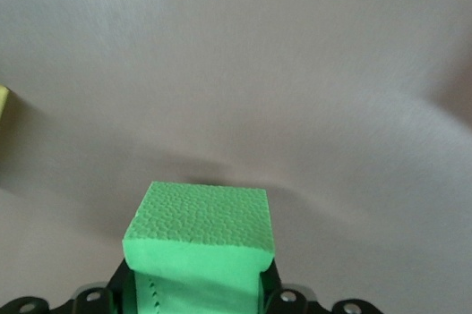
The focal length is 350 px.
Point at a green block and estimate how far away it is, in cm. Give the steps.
Location: (199, 241)
Edge pixels: (134, 270), (263, 270)
Span in pixels = 263 - 134 = 129 px
Physical span: about 5.1 cm
Distance = focal length * physical span / span in pixels = 350 * 5.1 / 129 = 13.8 cm
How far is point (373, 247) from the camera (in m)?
0.230
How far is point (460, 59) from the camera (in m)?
0.201
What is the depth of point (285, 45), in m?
0.206
